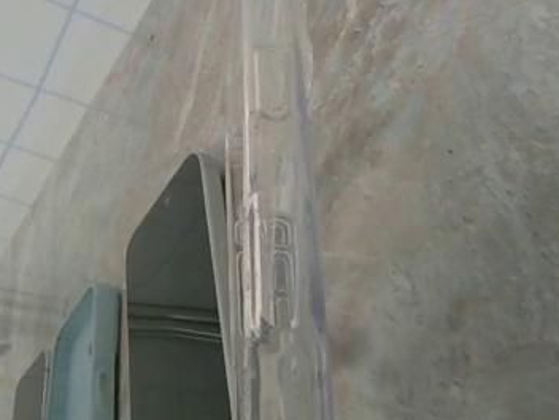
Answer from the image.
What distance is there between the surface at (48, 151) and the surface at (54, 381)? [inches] About 9.5 inches.
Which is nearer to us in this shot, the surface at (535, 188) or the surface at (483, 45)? The surface at (535, 188) is closer.
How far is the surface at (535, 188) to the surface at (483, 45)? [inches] It's about 1.5 inches.
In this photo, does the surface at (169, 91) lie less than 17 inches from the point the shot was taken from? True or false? true
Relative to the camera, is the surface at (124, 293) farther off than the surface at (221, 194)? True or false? true
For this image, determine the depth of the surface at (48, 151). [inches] Somewhere near 20.0 inches.
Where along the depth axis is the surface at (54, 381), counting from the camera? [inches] Roughly 12.7 inches.
